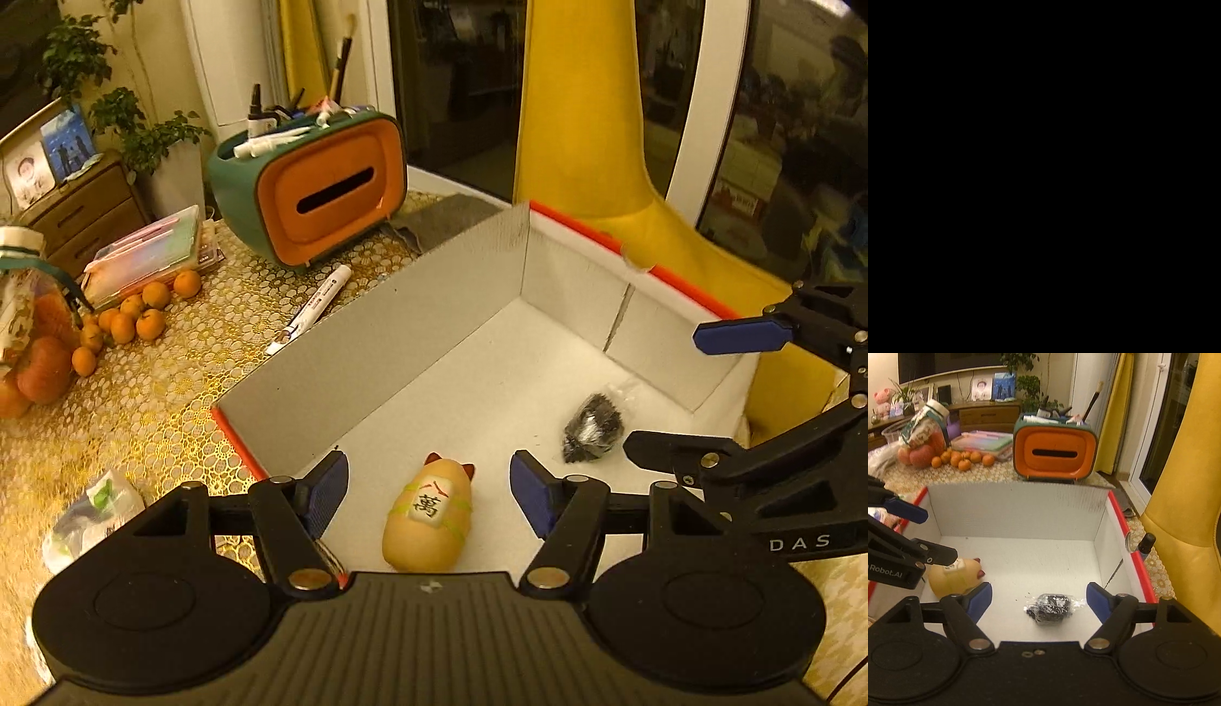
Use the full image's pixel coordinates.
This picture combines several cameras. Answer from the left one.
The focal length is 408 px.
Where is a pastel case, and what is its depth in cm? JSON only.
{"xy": [146, 253], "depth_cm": 40.9}
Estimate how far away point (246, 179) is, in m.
0.32
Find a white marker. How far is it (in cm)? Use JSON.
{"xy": [309, 310], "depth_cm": 37.6}
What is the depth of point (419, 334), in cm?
30.0
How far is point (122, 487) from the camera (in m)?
0.24
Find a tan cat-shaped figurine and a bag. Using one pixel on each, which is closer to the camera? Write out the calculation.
Tan cat-shaped figurine: at (429, 516), depth ≈ 21.1 cm
Bag: at (594, 427), depth ≈ 25.7 cm
Compare the depths: 21.1 < 25.7
Closer to the camera: tan cat-shaped figurine
